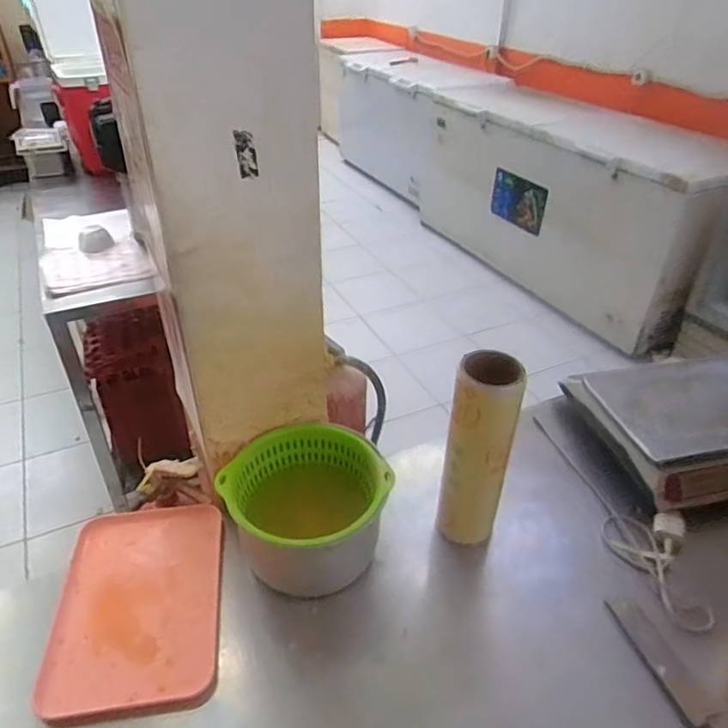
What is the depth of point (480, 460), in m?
0.801
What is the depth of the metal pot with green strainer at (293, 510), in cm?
86.0
